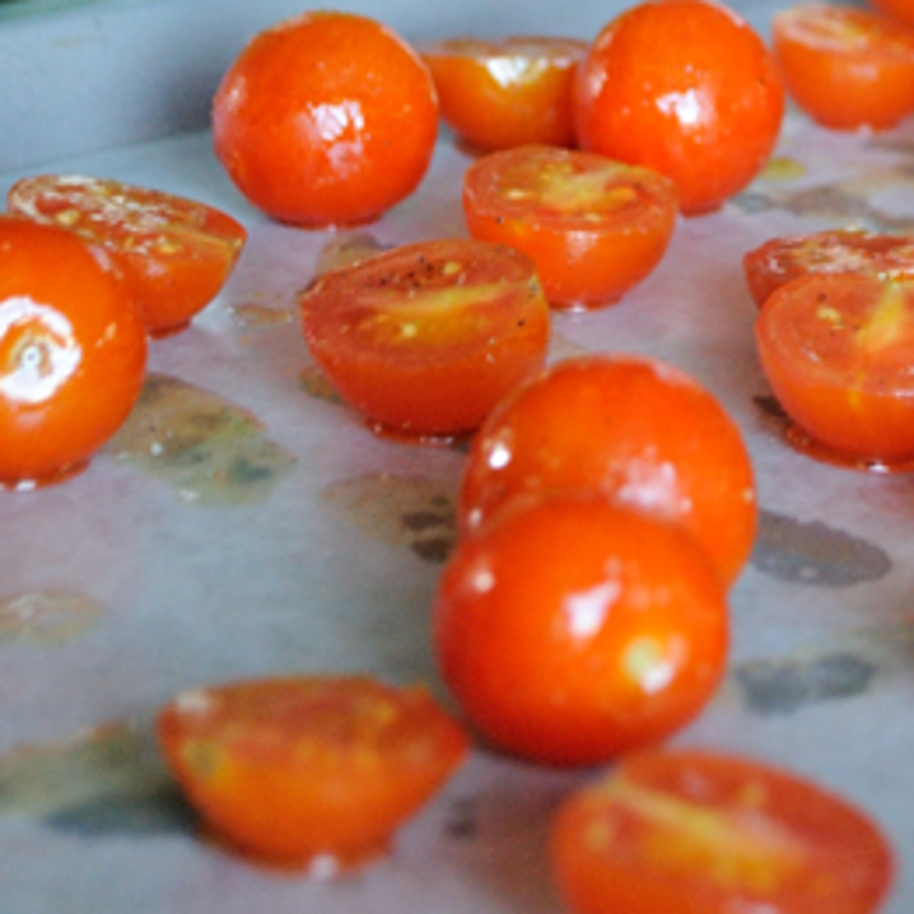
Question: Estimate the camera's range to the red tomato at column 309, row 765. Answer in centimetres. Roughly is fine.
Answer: around 28cm

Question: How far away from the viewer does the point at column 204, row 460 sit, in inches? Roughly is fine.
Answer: around 14in

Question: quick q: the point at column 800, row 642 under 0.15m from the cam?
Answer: no

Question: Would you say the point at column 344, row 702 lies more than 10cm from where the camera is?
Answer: yes

